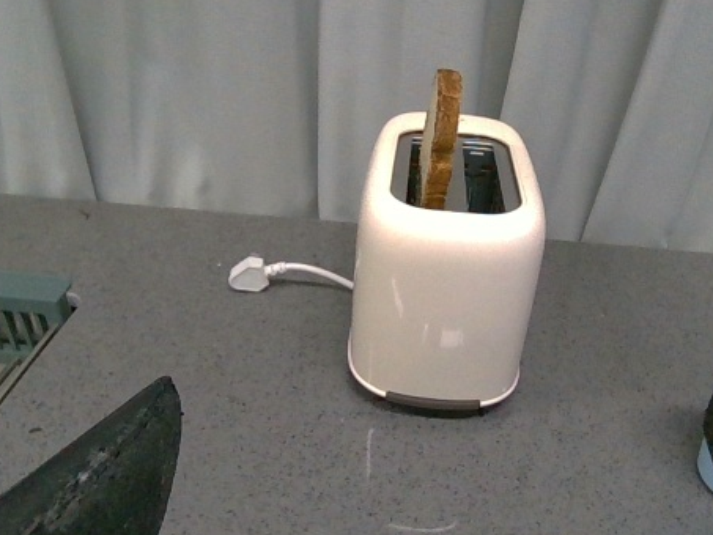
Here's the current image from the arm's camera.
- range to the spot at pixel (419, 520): 403 mm
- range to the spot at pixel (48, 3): 646 mm
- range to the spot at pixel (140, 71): 693 mm
